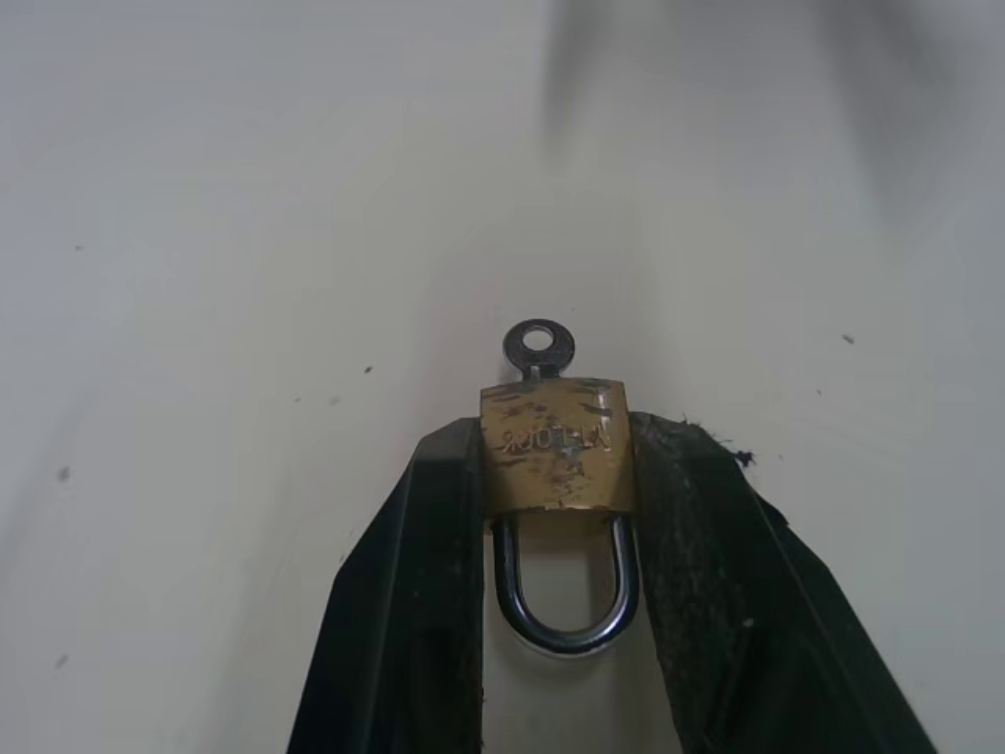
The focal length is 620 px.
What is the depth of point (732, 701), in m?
0.062
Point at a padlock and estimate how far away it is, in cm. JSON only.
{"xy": [556, 432], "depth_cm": 9.2}
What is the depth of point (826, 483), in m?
0.105
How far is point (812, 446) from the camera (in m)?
0.109
